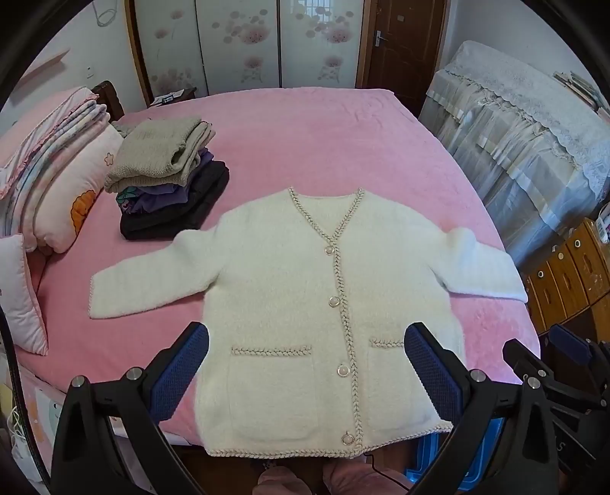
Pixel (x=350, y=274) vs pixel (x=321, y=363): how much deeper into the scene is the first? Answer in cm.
about 10.3 centimeters
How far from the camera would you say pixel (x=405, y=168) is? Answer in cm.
about 71.8 centimeters
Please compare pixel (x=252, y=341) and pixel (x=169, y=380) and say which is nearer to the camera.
pixel (x=169, y=380)
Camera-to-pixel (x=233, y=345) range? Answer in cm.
about 41.2 centimeters
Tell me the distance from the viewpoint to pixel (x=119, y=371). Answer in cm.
about 35.8 centimeters
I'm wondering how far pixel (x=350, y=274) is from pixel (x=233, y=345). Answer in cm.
about 28.2 centimeters
